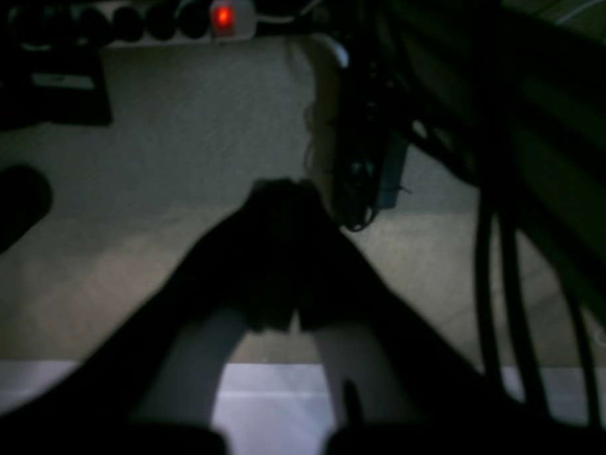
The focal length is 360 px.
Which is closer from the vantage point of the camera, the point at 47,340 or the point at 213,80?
the point at 213,80

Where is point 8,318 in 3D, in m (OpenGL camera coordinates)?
(-0.748, -0.230, -0.859)

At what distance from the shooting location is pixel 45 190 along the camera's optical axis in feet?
2.149

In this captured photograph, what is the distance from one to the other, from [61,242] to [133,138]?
312mm

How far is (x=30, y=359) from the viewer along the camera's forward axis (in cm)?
96.0

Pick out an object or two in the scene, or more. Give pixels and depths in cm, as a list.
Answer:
- lit red switch (223, 16): 42.2 cm

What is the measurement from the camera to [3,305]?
32.77 inches

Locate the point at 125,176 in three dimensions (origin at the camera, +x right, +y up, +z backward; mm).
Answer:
(-328, 95, -646)

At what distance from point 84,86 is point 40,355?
813 mm

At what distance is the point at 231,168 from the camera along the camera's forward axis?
0.648 meters

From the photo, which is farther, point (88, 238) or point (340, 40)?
point (88, 238)

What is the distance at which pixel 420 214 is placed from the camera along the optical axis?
70.3 cm

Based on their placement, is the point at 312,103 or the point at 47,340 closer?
the point at 312,103

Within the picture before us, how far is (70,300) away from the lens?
83.0 centimetres

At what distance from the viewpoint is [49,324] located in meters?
0.879

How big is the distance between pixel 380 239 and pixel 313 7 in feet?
1.431

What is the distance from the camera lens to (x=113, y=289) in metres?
0.815

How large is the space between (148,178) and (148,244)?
16.1 cm
